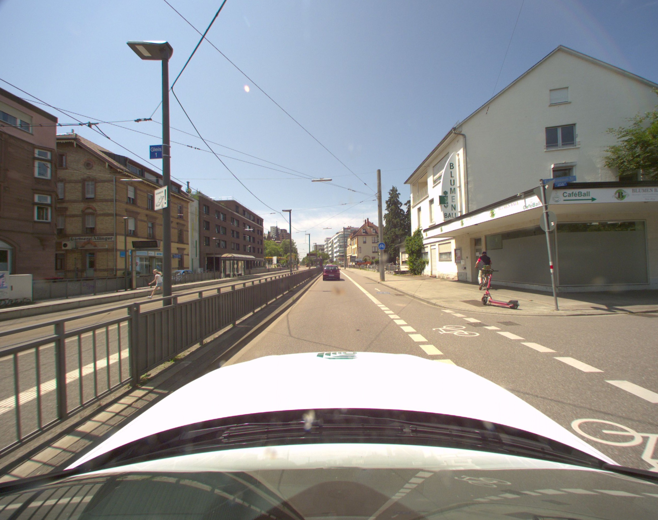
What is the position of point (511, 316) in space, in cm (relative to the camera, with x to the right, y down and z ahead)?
(483, 154, 667)

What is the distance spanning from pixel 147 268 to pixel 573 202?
1572 inches

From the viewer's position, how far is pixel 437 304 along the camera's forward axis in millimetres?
8930

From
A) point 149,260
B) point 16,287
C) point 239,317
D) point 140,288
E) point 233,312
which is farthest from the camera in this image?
point 149,260

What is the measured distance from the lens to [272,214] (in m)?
19.6

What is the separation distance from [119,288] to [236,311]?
49.3 feet

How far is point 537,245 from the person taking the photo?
34.1ft

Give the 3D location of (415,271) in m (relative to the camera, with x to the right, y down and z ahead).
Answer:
(8.27, 1.32, 24.79)

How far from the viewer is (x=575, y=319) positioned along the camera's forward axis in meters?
6.10

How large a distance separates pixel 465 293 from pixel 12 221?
30.3 m

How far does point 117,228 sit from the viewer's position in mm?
26822

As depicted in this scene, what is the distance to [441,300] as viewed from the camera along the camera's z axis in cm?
952

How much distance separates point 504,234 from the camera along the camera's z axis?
50.1 feet

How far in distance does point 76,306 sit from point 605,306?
1949 cm

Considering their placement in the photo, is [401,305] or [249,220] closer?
[401,305]

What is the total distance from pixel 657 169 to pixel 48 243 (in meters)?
40.1

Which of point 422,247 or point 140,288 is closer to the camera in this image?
point 140,288

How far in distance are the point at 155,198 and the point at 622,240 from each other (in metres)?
15.1

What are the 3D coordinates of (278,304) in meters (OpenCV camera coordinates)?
(-1.97, 1.63, 8.77)

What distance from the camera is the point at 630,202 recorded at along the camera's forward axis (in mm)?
7418

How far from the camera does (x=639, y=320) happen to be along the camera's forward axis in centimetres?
565

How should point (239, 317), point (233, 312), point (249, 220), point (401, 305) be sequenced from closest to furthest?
point (233, 312)
point (239, 317)
point (401, 305)
point (249, 220)

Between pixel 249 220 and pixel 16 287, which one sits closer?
pixel 16 287
